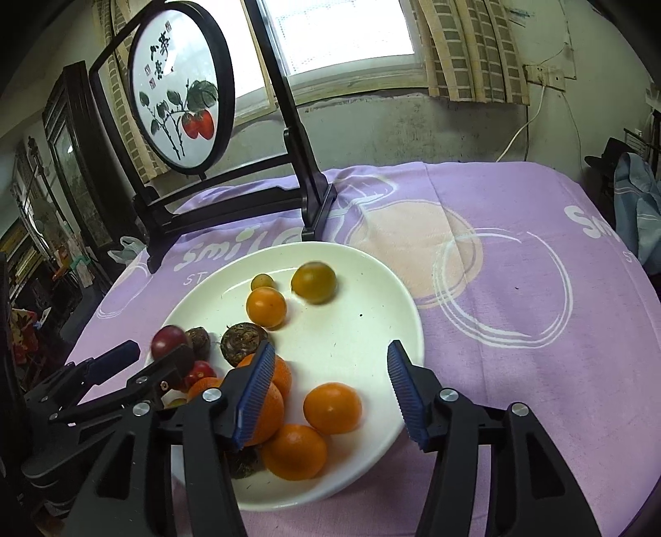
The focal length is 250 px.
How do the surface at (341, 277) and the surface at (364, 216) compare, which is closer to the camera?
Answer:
The surface at (341, 277).
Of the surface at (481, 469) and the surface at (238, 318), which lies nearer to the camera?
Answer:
The surface at (481, 469).
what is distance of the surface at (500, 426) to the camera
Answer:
62 mm.
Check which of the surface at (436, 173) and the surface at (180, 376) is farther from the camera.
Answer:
The surface at (436, 173).
